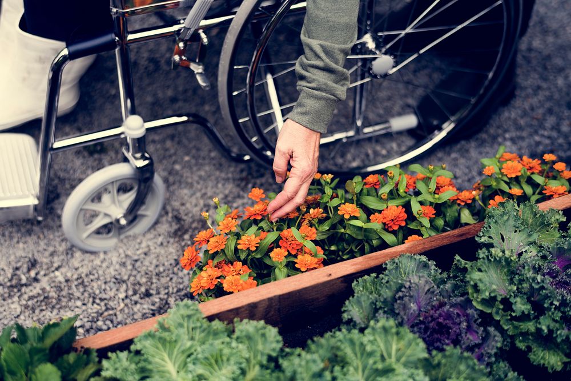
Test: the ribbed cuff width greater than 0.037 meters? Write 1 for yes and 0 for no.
1
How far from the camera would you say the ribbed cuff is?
1.31 meters
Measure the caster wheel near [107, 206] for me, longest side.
0.21 meters
